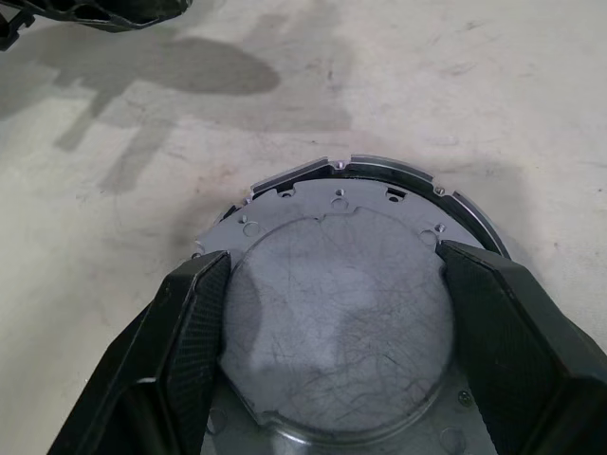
How far off is the spot at pixel <311, 261> from the grey lid at <341, 303>? Reply in plain English. About 0.014 meters apart.
Which of the spot at pixel <230, 89> and the grey lid at <341, 303> is the camera farther from? Reply in plain English. The more distant is the spot at pixel <230, 89>.
Compute the depth difference, the spot at pixel <311, 261> minus the spot at pixel <525, 429>. Reply in plain English. The spot at pixel <311, 261> sits 0.035 meters further back.
The spot at pixel <486, 99> to the spot at pixel <525, 429>, how far? Reply in plain English. Close to 0.144 meters.
